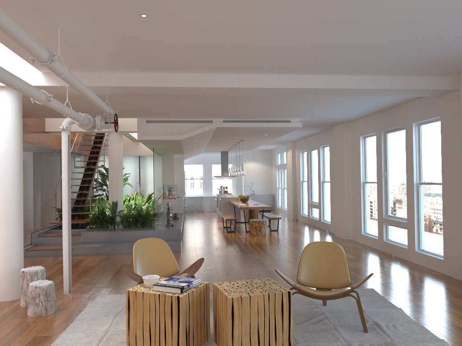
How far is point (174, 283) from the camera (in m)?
3.440
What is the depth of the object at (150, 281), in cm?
352.3
